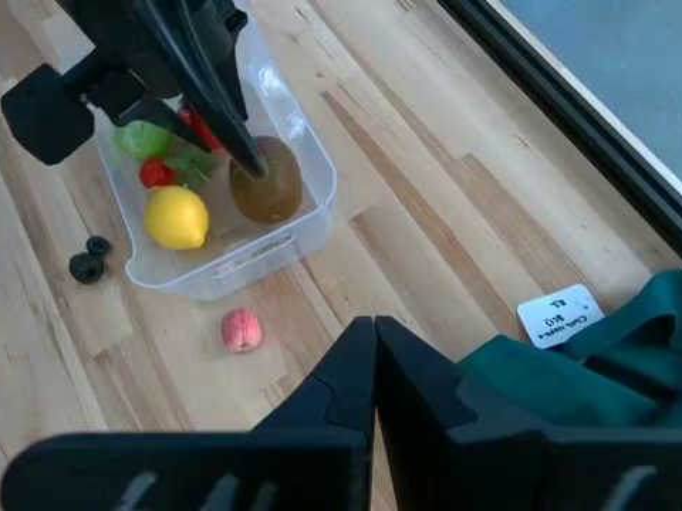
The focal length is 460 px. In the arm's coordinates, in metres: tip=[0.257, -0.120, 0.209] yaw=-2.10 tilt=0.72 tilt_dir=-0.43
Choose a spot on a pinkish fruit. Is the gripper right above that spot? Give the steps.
Pinkish fruit: at (242, 330)
Spot straight below the gripper: (375, 397)
Error right in the picture ≈ -0.093 m
Error up in the picture ≈ 0.046 m
Picture right, in the arm's axes = (cos(yaw), sin(yaw)) = (cos(-2.10), sin(-2.10)) = (-0.505, -0.863)
Picture up, in the arm's axes = (-sin(yaw), cos(yaw)) = (0.863, -0.505)
Move = error right · picture right + error up · picture up = -0.093 · (-0.505, -0.863) + 0.046 · (0.863, -0.505) = (0.087, 0.057) m
Goal = tip + move = (0.257, -0.120) + (0.087, 0.057) = (0.344, -0.063) m
Distance to move = √(0.087² + 0.057²) = 0.104 m
Lined up (within 0.02 m)? 0.104 ≥ 0.02, so no
